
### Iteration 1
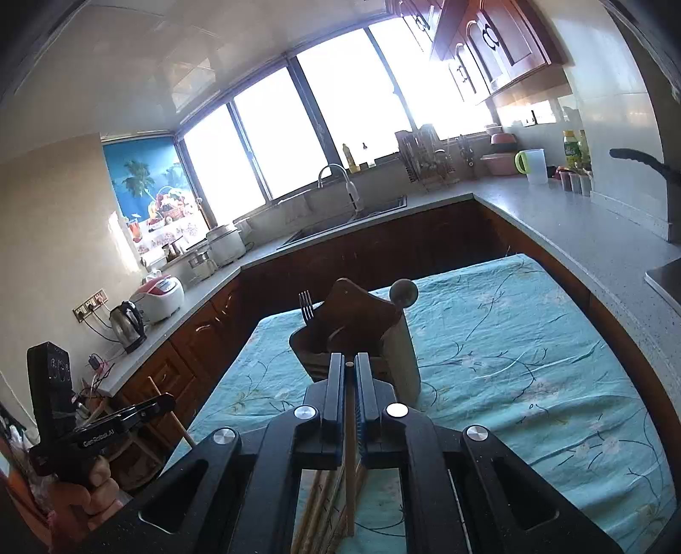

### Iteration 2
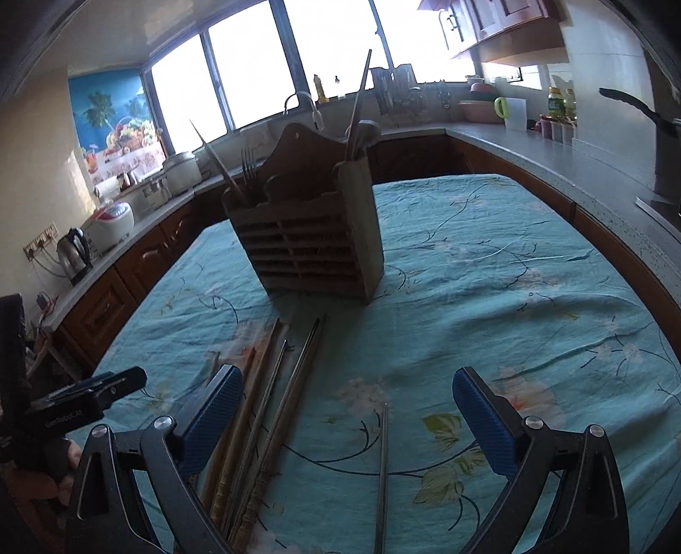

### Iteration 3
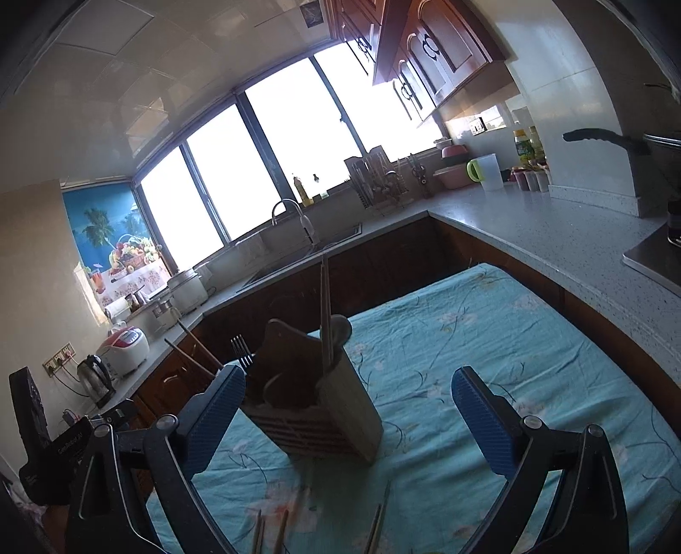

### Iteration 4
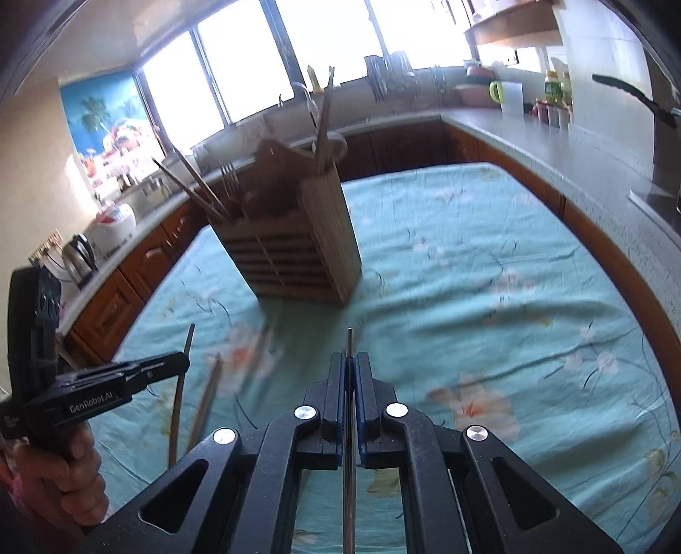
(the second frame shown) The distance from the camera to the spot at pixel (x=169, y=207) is 4 ft.
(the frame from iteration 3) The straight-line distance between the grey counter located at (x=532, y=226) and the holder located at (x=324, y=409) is 2 ft.
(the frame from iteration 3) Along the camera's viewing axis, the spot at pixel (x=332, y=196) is 5 ft out.
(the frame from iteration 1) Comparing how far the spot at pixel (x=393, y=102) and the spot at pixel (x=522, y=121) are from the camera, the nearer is the spot at pixel (x=522, y=121).
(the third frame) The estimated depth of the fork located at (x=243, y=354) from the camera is 1 ft.
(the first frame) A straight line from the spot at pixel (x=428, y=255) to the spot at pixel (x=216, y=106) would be 7 ft long.
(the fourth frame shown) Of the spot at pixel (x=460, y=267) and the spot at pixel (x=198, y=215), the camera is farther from the spot at pixel (x=198, y=215).
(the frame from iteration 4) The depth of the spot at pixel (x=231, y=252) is 1 ft.
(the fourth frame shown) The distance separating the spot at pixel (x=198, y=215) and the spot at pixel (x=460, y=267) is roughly 5 ft.
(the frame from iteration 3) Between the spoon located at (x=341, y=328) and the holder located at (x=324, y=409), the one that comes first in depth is the holder.
